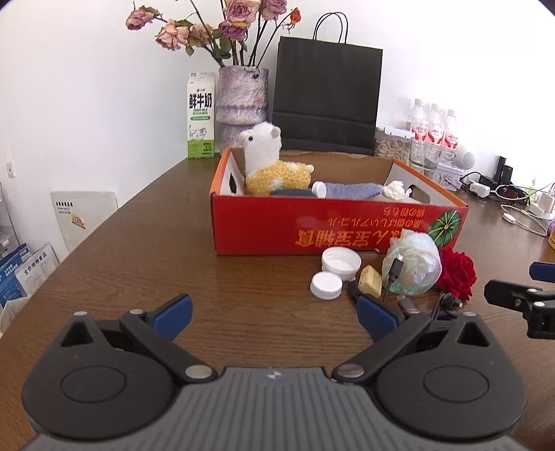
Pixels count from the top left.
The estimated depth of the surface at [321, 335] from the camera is 19.1 cm.
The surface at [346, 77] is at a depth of 51.8 cm.
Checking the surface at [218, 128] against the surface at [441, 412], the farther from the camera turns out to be the surface at [218, 128].
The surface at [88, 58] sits 56.8 cm from the camera.
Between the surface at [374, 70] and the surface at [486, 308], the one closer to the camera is the surface at [486, 308].
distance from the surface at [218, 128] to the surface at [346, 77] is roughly 35.0 cm
